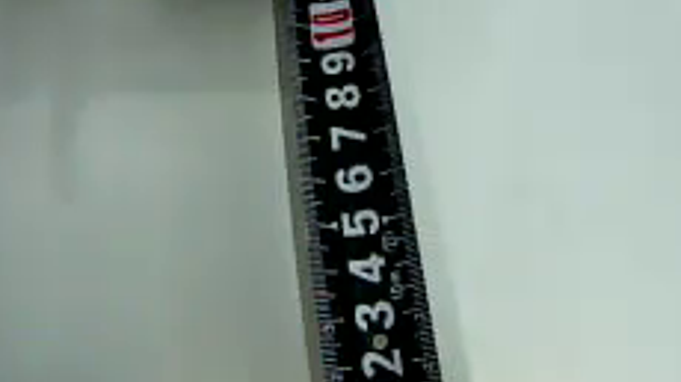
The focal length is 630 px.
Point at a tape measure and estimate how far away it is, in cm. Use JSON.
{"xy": [368, 306], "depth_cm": 11.3}
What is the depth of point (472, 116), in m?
0.15
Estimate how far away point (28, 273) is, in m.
0.14
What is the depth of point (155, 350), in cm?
13.1
